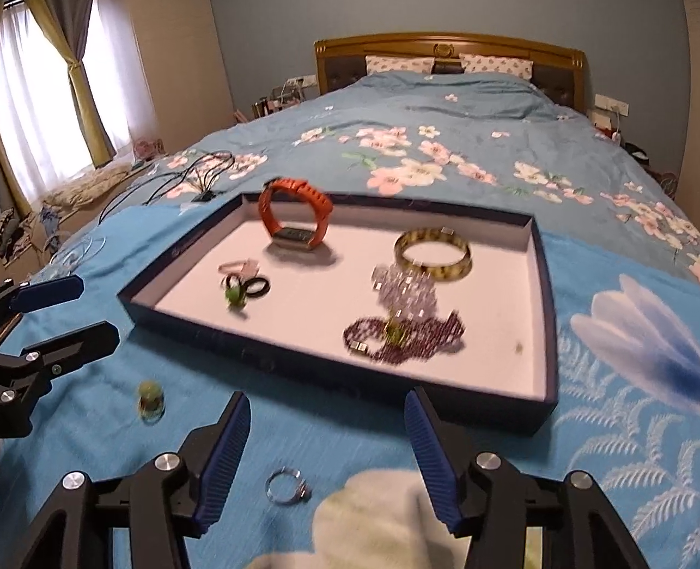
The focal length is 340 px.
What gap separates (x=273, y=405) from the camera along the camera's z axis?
17.0 centimetres

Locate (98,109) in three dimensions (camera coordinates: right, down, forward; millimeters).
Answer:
(-1838, -1391, 1737)

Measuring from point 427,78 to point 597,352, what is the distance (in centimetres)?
192.7

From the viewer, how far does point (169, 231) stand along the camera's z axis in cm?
35.7

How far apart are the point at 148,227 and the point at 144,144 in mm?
2393

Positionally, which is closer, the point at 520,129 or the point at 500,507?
the point at 500,507

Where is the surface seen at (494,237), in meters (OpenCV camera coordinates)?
(0.126, -0.042, 0.270)

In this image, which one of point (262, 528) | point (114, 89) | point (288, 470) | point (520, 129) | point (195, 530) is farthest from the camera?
point (114, 89)

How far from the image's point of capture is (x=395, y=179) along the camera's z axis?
53.8cm

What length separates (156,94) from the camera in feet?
6.149

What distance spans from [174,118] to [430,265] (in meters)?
2.655

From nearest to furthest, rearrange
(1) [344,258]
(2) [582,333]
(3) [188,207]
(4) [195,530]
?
(4) [195,530], (2) [582,333], (1) [344,258], (3) [188,207]

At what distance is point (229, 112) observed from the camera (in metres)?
2.593

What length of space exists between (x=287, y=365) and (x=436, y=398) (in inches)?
3.14

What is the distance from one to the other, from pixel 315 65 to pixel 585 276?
100.90 inches

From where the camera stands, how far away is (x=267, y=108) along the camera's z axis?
7.394ft

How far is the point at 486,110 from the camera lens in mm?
1270

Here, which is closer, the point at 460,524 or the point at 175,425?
the point at 460,524

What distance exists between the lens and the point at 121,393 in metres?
0.180

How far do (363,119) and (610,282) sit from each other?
2.719ft

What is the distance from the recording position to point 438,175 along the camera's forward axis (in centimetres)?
55.6

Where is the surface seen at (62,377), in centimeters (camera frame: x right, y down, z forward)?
(-23.5, 7.0, 19.0)

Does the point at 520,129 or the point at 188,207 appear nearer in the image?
the point at 188,207
